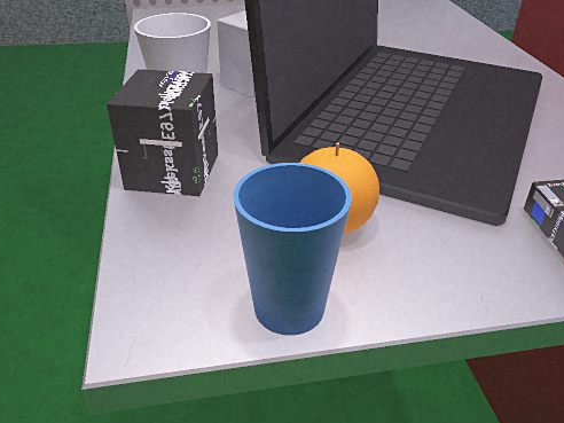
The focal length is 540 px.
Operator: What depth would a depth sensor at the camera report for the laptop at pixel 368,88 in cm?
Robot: Measured from the camera, the laptop at pixel 368,88 is 61.0 cm away.
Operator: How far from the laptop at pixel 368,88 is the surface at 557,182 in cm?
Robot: The surface at 557,182 and the laptop at pixel 368,88 sit about 24.5 cm from each other.
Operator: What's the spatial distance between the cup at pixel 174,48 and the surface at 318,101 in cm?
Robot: The distance of the cup at pixel 174,48 from the surface at 318,101 is about 16.0 cm.
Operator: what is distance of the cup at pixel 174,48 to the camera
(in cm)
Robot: Looking through the camera, the cup at pixel 174,48 is about 54.2 cm away.
